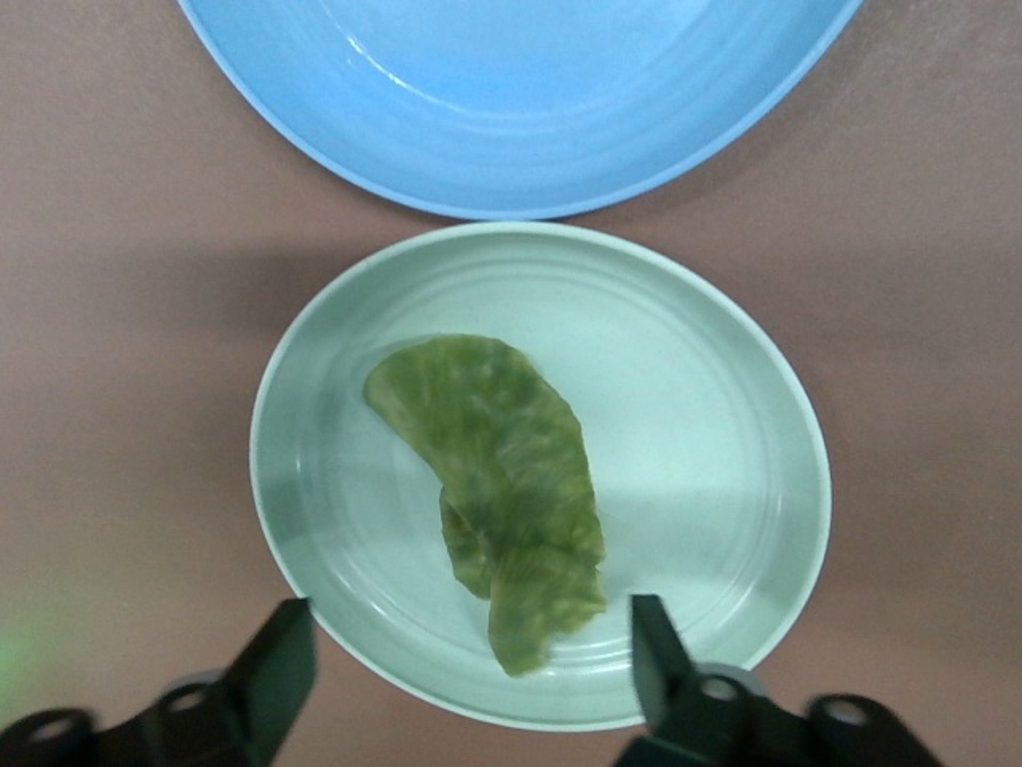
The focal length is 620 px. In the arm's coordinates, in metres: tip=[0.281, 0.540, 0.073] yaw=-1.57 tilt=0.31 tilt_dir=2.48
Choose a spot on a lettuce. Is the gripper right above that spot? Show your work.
Lettuce: at (495, 489)
Spot straight below the gripper: (512, 503)
Error right in the picture ≈ -0.005 m
Error up in the picture ≈ 0.006 m
Picture right, in the arm's axes = (cos(yaw), sin(yaw)) = (cos(-1.57), sin(-1.57)) = (0.001, -1.000)
Picture up, in the arm's axes = (-sin(yaw), cos(yaw)) = (1.000, 0.001)
Move = error right × picture right + error up × picture up = -0.005 × (0.001, -1.000) + 0.006 × (1.000, 0.001) = (0.006, 0.005) m
New position = tip + move = (0.281, 0.540) + (0.006, 0.005) = (0.287, 0.545) m
Length of the move = √(0.006² + 0.005²) = 0.008 m
Lined up (within 0.02 m)? 0.008 < 0.02, so yes
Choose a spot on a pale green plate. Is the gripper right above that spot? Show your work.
Pale green plate: at (703, 430)
Spot straight below the gripper: (512, 503)
Error right in the picture ≈ 0.063 m
Error up in the picture ≈ 0.026 m
Picture right, in the arm's axes = (cos(yaw), sin(yaw)) = (cos(-1.57), sin(-1.57)) = (0.001, -1.000)
Picture up, in the arm's axes = (-sin(yaw), cos(yaw)) = (1.000, 0.001)
Move = error right × picture right + error up × picture up = 0.063 × (0.001, -1.000) + 0.026 × (1.000, 0.001) = (0.026, -0.063) m
New position = tip + move = (0.281, 0.540) + (0.026, -0.063) = (0.307, 0.477) m
Length of the move = √(0.026² + (-0.063)²) = 0.068 m
Lined up (within 0.02 m)? 0.068 ≥ 0.02, so no
